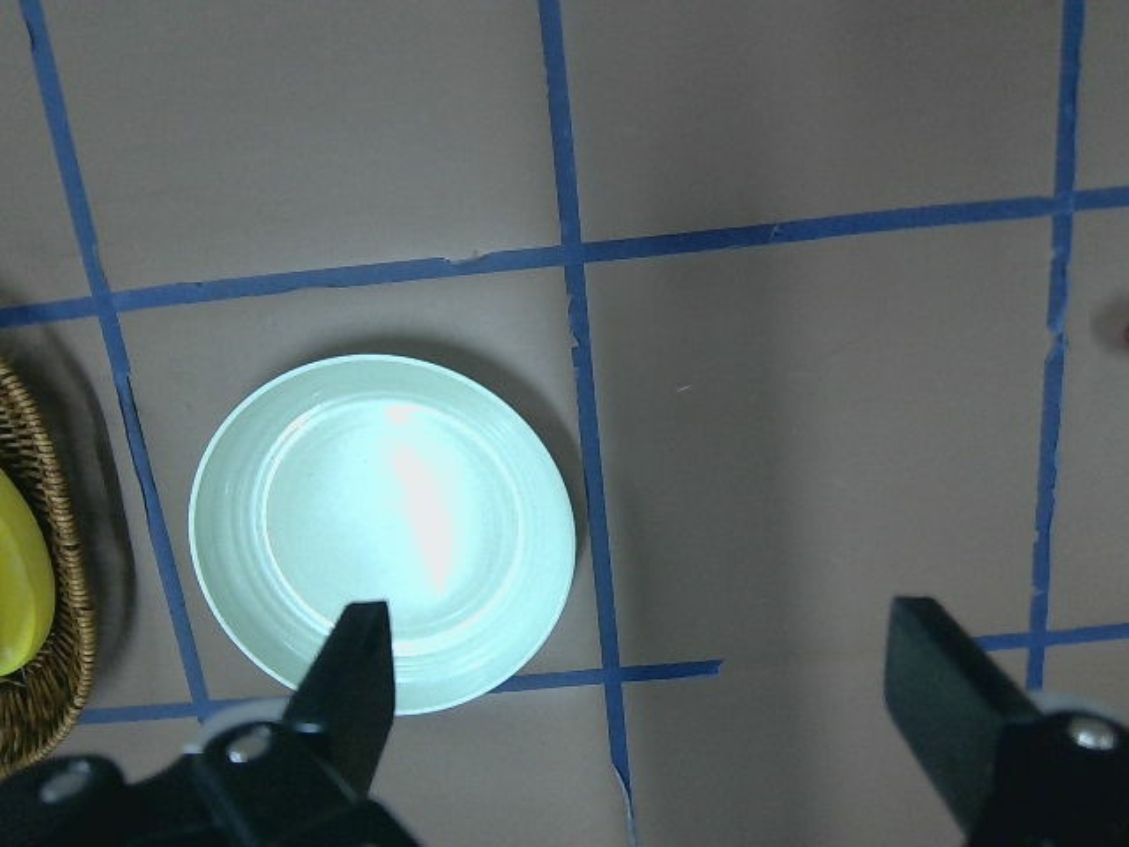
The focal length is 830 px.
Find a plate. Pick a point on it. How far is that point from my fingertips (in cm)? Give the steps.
Where the fingertips would meet: at (637, 621), depth ≈ 15.9 cm
Plate: at (371, 477), depth ≈ 43.2 cm
Forward = object depth − fingertip depth = 43.2 − 15.9 = 27.3 cm
Right of the fingertips ≈ -12.0 cm
Down from the fingertips ≈ -0.9 cm
Distance = √(forward² + right² + down²) = √(27.3² + (-12.0)² + (-0.9)²) = 29.8 cm
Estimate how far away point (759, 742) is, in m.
0.48
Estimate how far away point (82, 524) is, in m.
0.45
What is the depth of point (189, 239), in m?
0.41
